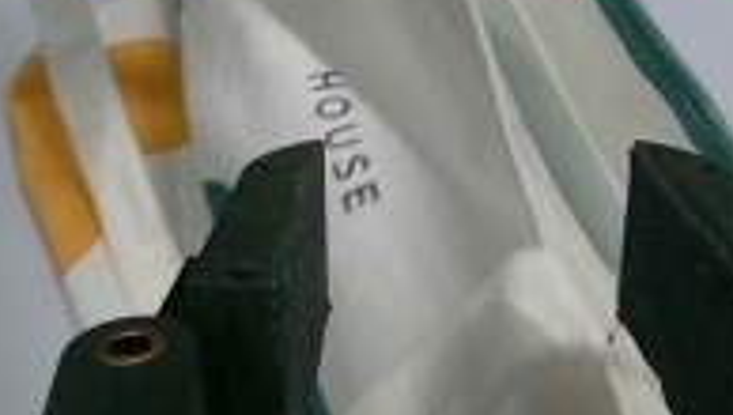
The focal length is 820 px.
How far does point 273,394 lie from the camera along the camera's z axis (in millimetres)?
77

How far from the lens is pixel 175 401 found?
2.48 inches

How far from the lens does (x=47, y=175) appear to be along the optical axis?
339 mm

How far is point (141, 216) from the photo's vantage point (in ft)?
1.02

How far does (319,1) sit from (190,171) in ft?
0.35

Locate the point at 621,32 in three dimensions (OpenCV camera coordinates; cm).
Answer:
(6.4, -4.4, 20.1)

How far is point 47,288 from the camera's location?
32.0 centimetres

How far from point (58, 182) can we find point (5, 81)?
2.88 inches

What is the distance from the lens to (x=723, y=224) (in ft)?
0.26

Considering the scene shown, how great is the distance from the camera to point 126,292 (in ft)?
1.01

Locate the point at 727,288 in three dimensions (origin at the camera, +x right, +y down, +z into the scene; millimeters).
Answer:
(34, 8, 76)

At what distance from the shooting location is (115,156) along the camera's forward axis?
31.4 cm

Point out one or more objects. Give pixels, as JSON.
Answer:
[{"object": "bag", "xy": [496, 341]}]

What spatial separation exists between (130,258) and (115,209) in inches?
0.77
